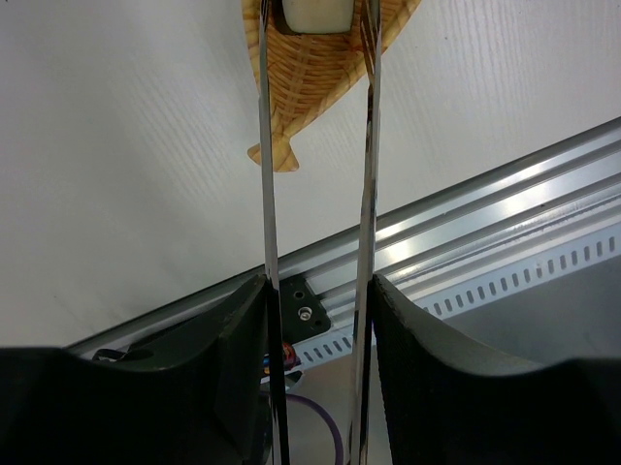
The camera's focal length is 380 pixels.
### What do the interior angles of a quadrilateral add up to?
360 degrees

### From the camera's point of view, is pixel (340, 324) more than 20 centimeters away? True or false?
true

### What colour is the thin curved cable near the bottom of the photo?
The cable is purple.

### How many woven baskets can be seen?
There is one woven basket.

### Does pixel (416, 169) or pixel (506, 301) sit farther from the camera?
pixel (506, 301)

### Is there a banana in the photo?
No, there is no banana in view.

